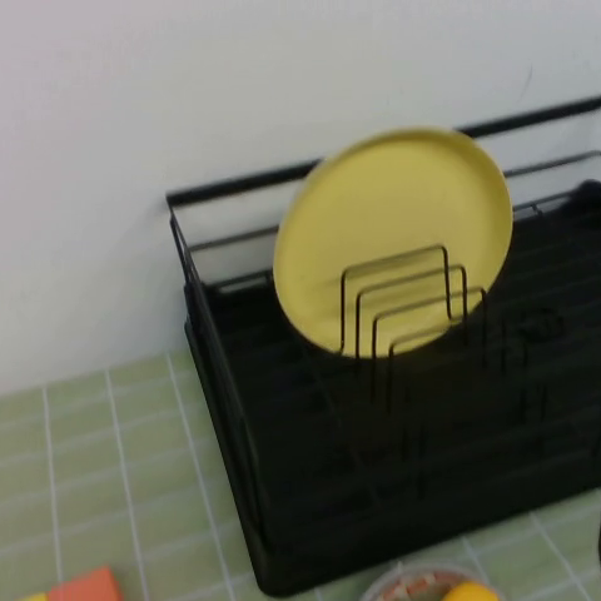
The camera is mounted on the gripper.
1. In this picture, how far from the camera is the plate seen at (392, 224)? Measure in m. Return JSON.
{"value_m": 0.601}
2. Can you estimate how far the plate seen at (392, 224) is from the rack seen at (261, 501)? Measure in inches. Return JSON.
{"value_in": 9.7}
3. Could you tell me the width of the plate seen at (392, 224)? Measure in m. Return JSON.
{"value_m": 0.200}
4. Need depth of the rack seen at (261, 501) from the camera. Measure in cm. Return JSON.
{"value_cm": 46.4}
